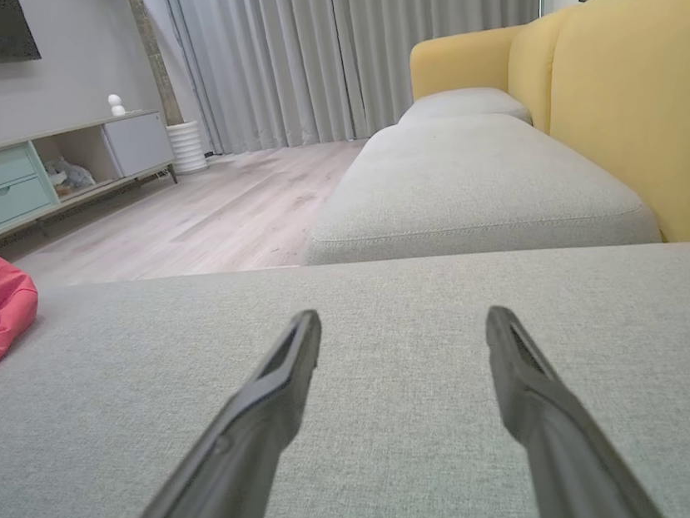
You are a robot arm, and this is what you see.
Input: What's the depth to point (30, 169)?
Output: I'd estimate 2.170 metres.
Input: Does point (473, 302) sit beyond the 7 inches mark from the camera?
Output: yes
